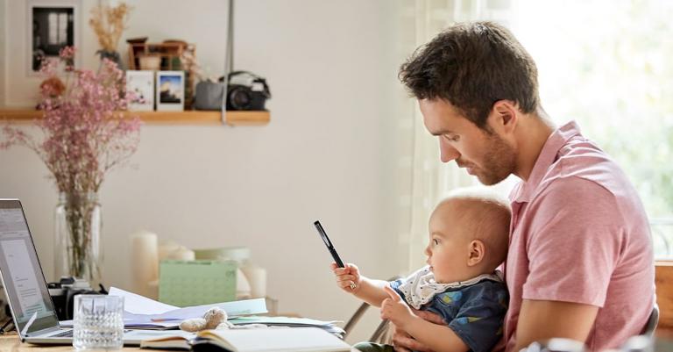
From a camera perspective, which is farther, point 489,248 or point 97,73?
point 97,73

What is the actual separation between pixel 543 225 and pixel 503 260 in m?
0.33

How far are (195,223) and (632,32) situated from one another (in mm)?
1936

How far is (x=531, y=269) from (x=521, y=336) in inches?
4.9

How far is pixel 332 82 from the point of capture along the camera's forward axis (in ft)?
12.2

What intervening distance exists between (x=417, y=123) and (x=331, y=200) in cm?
46

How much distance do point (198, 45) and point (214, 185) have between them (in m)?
0.55

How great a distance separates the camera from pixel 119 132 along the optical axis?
11.2 feet

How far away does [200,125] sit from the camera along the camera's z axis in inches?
143

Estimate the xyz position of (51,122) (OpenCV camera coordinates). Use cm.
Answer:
(-96, -18, 312)

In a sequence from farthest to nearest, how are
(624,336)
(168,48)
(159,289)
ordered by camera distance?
(168,48) → (159,289) → (624,336)

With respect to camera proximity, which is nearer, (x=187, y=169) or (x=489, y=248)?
(x=489, y=248)

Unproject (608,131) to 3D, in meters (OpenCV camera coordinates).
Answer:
(1.12, -0.18, 3.81)

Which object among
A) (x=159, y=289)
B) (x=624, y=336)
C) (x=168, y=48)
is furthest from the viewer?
(x=168, y=48)

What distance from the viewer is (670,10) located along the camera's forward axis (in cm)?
380

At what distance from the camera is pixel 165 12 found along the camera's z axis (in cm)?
360

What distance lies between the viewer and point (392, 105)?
12.2 feet

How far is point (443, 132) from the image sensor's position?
6.40ft

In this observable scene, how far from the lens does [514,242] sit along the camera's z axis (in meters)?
1.81

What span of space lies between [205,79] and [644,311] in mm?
2237

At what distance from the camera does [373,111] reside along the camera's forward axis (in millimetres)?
3729

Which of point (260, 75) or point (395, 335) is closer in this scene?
point (395, 335)

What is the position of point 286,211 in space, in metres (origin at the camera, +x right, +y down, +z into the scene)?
(-0.20, 0.14, 3.69)
